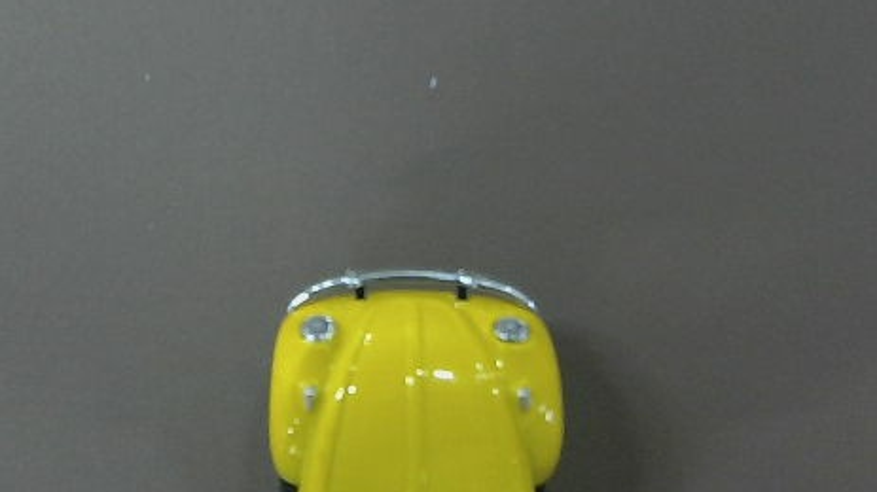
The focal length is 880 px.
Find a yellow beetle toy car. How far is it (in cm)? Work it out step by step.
Pixel: (413, 392)
Opposite edges: (269, 435), (561, 435)
Apparent span = 561 − 269 = 292 px
Physical span ≈ 4.5 cm
Depth = focal length × physical span / apparent span = 880 × 4.5 / 292 = 13.6 cm
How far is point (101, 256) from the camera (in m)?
0.180
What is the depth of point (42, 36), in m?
0.186
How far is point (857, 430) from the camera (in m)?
0.170
